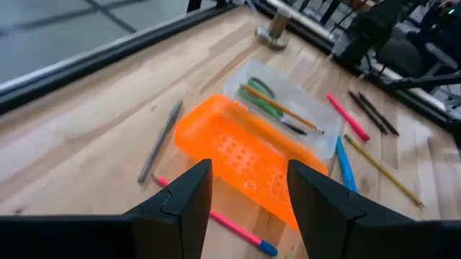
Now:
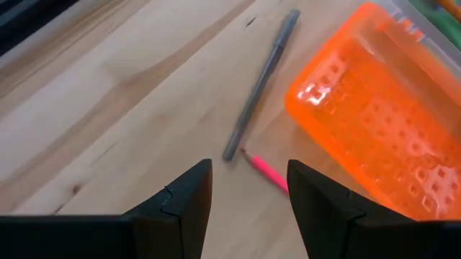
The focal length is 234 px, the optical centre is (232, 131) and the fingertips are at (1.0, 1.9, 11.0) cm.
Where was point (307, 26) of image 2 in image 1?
[188, 108]
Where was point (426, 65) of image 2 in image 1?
[255, 122]
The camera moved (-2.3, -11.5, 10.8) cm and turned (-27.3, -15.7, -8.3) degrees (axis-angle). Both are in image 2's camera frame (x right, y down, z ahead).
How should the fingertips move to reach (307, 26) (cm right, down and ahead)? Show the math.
Match in image 1: (188, 108)
Lens distortion: small
Corrected for the turn = (188, 108) rotated by (27.3, 15.7, 8.3) degrees = (265, -22)
Shift in y = -22 - 26 = -48 px
Pixels from centre = -22 - 131 = -153 px
Depth = (focal length · move down - pixels from centre · move ahead) / shift = (234 · (-11.5) - (-153) · 10.8) / (-48) = (-2691 - (-1652.4)) / (-48) = -1038.6 / (-48) = 21.6 cm
Right of the camera ≈ 7.1 cm
Down from the camera ≈ -9.9 cm
Offset = (right, down, depth) - fingertips = (7.1, -9.9, 21.6) - (1.0, 1.9, 11.0) = (6.1, -11.8, 10.6) cm
Between the fingers? no
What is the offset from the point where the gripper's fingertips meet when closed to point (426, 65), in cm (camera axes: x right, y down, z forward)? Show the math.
Match in image 1: (255, 122)
Lens distortion: small
Corrected for the turn = (255, 122) rotated by (27.3, 15.7, 8.3) degrees = (344, 3)
Shift in x = 344 - 426 = -82 px
Pixels from centre = 344 - 232 = 112 px
Depth = (focal length · move right - pixels from centre · move ahead) / shift = (234 · (-2.3) - 112 · 10.8) / (-82) = (-538.2 - 1209.6) / (-82) = -1747.8 / (-82) = 21.3 cm
Right of the camera ≈ 18.0 cm
Down from the camera ≈ -6.1 cm
Offset = (right, down, depth) - fingertips = (18.0, -6.1, 21.3) - (1.0, 1.9, 11.0) = (17.0, -8.0, 10.3) cm
Between the fingers? no
